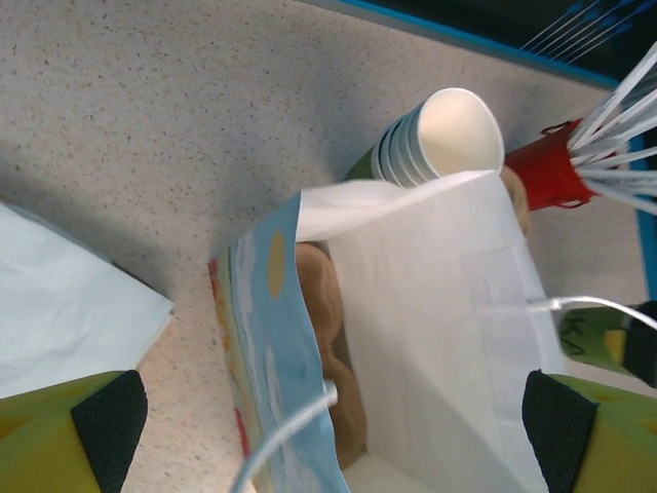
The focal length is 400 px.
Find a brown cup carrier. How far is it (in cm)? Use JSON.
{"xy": [318, 279], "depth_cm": 38.8}
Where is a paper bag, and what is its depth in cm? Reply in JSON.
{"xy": [438, 277], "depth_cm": 26.7}
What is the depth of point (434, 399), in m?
0.290
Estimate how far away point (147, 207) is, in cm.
38.5
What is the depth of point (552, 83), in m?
0.658
